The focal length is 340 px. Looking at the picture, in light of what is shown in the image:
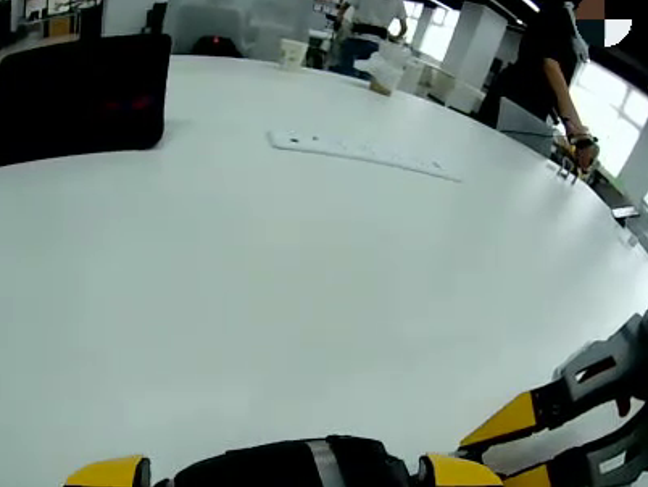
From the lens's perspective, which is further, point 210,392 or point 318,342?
point 318,342

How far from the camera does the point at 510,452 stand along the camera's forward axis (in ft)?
0.586

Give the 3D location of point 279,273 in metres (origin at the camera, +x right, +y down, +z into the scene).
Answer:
(-0.032, 0.022, 0.246)

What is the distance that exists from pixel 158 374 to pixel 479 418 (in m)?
0.210

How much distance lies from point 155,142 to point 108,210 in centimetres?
13.1

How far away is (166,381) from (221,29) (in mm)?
1036

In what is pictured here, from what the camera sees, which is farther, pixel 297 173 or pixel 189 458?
pixel 297 173

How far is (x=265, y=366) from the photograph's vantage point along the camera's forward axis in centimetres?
18.5

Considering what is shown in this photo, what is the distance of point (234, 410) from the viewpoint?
0.522ft

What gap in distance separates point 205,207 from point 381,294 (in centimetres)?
16.4

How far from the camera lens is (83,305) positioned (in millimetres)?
176

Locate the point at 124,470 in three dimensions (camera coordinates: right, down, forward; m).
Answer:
(-0.057, 0.063, 0.069)

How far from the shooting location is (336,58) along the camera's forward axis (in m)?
2.621

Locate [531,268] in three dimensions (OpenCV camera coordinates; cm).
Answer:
(27.4, 2.1, 39.0)

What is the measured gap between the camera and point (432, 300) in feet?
0.897

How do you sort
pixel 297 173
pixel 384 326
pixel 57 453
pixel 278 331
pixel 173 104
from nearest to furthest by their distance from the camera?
1. pixel 57 453
2. pixel 278 331
3. pixel 384 326
4. pixel 297 173
5. pixel 173 104

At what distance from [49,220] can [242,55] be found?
89.2 centimetres

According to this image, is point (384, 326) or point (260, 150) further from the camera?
point (260, 150)

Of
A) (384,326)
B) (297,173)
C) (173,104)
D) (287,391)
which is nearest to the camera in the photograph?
(287,391)

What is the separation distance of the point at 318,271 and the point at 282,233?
4.9 centimetres

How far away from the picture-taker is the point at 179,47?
84.7 cm

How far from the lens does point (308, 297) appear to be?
0.236 meters

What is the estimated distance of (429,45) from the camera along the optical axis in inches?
203.34
